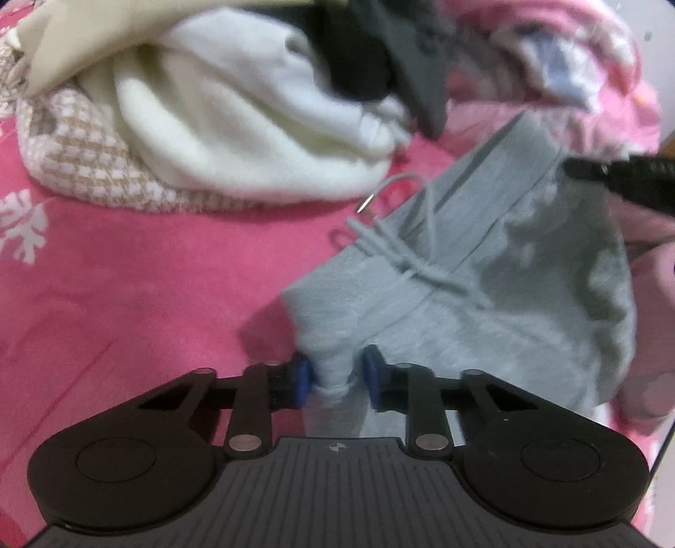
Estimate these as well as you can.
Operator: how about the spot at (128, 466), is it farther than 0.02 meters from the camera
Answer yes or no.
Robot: Yes
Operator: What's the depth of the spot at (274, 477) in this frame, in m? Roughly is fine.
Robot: Close to 0.05 meters.
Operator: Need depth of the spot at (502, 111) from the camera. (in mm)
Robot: About 371 millimeters from the camera.
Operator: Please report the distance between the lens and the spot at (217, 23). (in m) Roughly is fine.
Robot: The depth is 0.13 meters.
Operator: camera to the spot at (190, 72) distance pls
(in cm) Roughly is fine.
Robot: Roughly 15 centimeters.
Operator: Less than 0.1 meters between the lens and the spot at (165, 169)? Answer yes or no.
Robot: No
